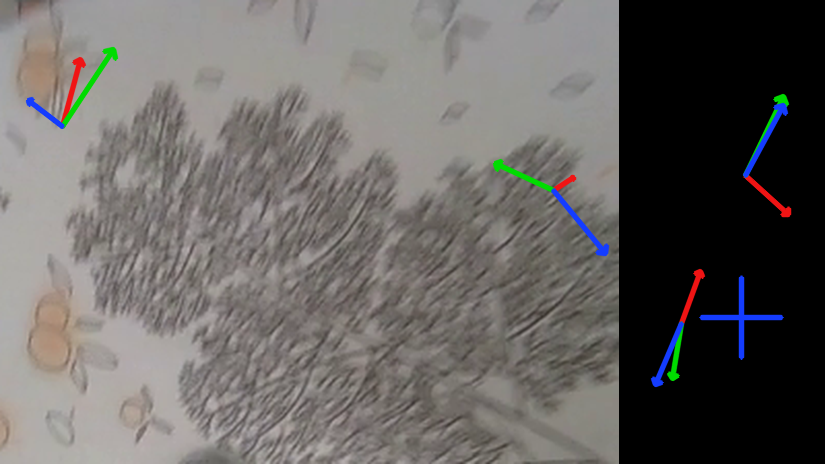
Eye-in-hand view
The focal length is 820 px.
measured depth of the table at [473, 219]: 6 inches
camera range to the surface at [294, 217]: 6 inches
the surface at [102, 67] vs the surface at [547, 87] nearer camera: the surface at [547, 87]
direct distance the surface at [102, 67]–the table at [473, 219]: 3 inches
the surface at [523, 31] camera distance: 6 inches
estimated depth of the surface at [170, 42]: 7 inches
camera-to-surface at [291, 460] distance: 6 inches
